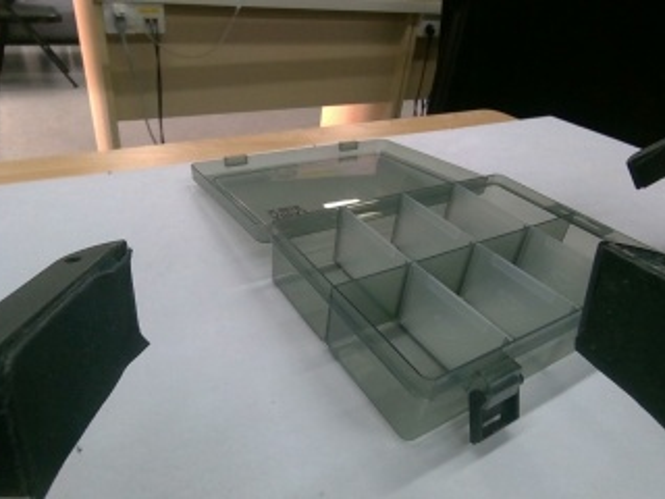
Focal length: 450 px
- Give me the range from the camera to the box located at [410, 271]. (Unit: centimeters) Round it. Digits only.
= 24
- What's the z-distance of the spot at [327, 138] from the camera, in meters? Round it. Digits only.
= 0.56
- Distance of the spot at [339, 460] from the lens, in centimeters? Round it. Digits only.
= 19
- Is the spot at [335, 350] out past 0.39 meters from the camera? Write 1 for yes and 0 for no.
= 0
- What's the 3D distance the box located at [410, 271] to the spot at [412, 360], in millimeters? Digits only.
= 45
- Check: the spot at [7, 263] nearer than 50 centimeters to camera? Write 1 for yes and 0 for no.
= 1
